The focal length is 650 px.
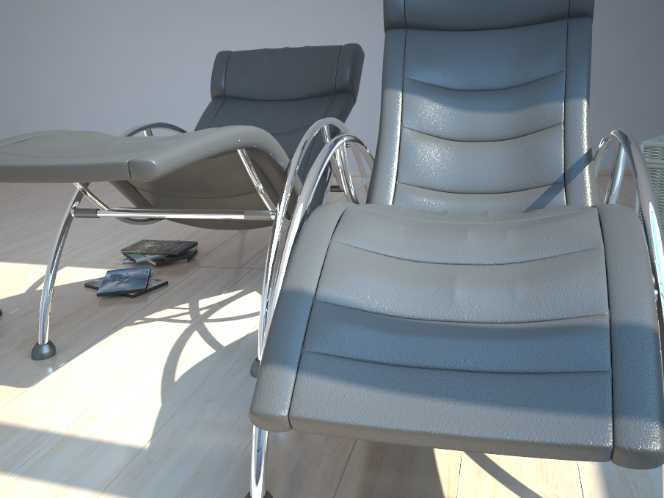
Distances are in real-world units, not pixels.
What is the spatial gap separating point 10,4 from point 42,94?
29.6 inches

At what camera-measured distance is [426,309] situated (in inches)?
47.3

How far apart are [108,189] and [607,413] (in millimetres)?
4665

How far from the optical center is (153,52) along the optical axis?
205 inches

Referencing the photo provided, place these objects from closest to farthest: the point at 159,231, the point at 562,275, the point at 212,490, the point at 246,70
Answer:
the point at 562,275, the point at 212,490, the point at 246,70, the point at 159,231

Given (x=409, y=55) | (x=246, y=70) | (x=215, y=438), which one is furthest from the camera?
(x=246, y=70)

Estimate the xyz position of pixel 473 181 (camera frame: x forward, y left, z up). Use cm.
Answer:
(209, -46, 22)

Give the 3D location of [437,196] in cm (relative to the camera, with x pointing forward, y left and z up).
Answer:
(209, -34, 17)

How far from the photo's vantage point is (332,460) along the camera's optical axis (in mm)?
1492

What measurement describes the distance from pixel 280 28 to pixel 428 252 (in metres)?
3.96

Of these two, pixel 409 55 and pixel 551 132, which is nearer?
pixel 551 132

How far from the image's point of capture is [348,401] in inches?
41.0

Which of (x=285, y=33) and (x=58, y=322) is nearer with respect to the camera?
(x=58, y=322)

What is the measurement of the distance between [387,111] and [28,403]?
4.67 ft

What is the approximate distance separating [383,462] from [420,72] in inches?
53.7

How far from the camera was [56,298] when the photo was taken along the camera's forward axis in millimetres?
2660

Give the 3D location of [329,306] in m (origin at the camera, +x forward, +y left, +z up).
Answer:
(1.21, 0.01, -0.11)

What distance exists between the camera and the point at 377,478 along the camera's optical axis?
1.42 metres

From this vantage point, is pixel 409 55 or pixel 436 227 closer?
pixel 436 227

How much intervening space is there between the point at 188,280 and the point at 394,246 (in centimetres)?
163

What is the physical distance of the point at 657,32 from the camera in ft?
14.0

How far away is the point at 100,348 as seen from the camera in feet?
7.07

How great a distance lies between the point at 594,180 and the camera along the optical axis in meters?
1.98
